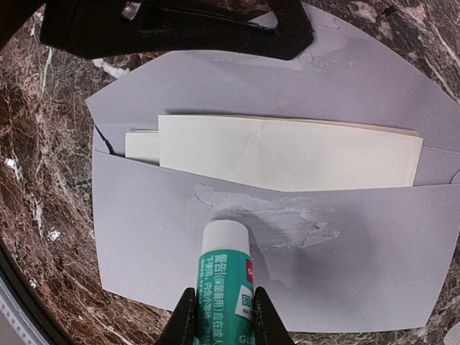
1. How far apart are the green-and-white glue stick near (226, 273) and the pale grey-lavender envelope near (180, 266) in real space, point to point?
Approximately 5.0 cm.
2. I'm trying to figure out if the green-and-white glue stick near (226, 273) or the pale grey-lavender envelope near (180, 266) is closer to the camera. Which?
The green-and-white glue stick.
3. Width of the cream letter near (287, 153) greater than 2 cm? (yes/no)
Yes.
